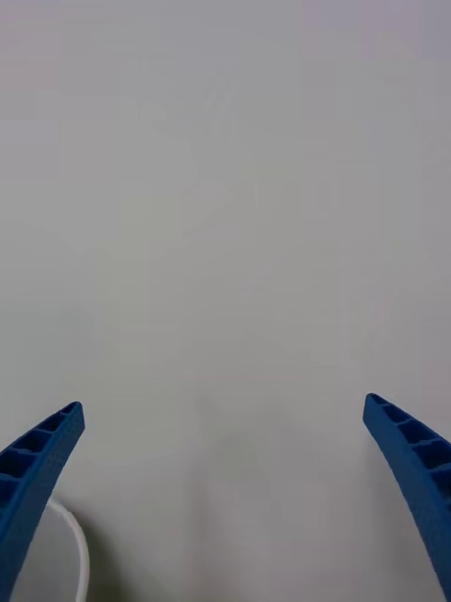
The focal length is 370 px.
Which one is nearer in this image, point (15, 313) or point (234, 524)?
point (234, 524)

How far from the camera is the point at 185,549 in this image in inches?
9.84

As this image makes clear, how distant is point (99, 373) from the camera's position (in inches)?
10.64

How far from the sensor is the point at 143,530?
265mm

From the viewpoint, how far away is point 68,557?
0.272 metres

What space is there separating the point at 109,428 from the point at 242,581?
0.440 feet

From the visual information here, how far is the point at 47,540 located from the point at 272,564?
7.51 inches

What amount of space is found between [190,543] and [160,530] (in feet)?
0.080

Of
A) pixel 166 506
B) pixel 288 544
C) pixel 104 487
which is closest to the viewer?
pixel 288 544

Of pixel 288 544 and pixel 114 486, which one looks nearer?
pixel 288 544

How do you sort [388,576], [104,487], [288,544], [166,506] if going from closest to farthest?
[388,576], [288,544], [166,506], [104,487]

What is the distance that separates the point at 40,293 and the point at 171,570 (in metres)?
0.224

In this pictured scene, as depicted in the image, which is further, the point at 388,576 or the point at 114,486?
the point at 114,486

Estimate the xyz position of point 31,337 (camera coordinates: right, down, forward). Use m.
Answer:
(-0.150, 0.028, 0.286)

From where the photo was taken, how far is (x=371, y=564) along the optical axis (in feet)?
0.677

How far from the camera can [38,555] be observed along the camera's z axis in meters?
0.304

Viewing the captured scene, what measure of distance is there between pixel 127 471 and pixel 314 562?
136 mm

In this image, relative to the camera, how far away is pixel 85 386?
275mm

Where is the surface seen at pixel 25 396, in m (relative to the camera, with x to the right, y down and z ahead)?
(-0.163, 0.078, 0.301)

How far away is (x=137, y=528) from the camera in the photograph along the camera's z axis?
266 millimetres

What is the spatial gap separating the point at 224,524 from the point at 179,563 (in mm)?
50

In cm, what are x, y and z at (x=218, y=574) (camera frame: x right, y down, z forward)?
(-0.4, 18.0, 24.1)

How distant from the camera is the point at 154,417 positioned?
255 millimetres
